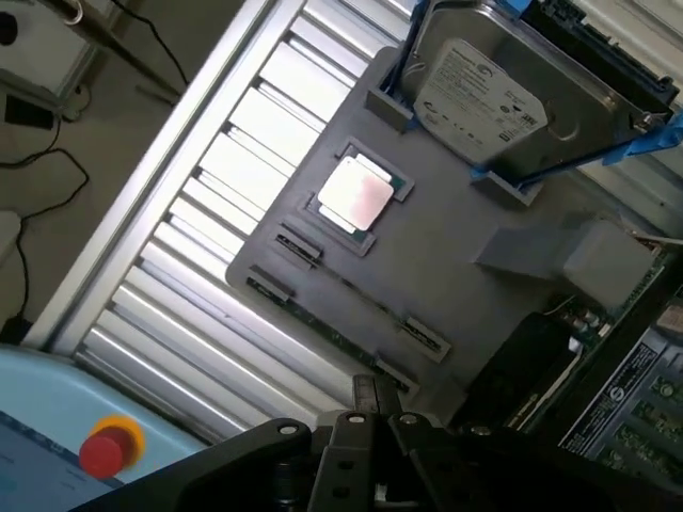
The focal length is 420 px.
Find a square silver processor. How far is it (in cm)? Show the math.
Position in the image: (356, 192)
Opposite edges: (332, 174), (382, 208)
Size in the image = √((382 - 332)² + (208 - 174)²) = 60 px
Actual size ≈ 4.2 cm
Depth = focal length · actual size / size in the image = 420 · 4.2 / 60 = 29.4 cm
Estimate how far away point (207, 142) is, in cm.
30.7
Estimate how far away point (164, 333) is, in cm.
31.9
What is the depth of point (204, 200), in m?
0.311
